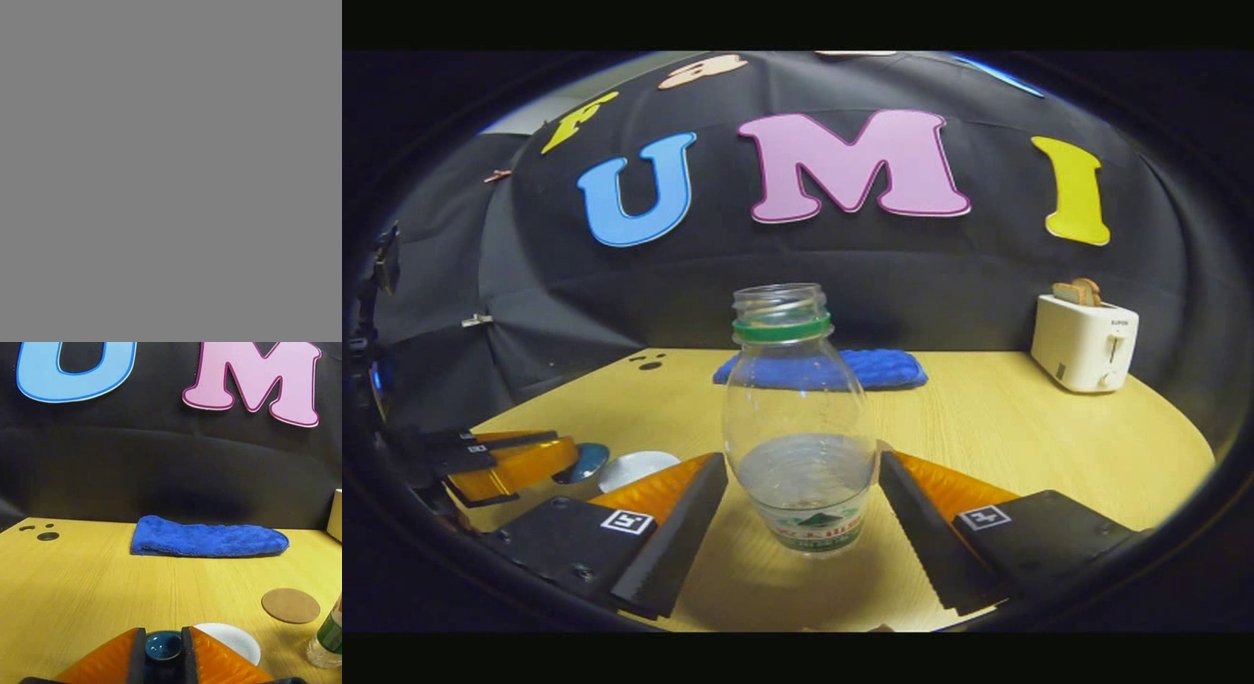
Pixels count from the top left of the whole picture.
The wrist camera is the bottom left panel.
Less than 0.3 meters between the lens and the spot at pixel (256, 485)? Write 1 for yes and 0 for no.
0
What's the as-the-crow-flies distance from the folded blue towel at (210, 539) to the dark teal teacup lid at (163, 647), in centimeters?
Around 40.9 centimeters.
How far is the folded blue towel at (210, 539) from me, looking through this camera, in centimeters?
Around 51.2 centimeters.
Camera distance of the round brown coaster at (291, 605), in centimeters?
Around 28.6 centimeters.
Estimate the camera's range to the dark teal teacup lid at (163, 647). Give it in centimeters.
Around 11.4 centimeters.
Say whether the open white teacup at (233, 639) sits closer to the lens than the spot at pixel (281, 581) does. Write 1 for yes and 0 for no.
1
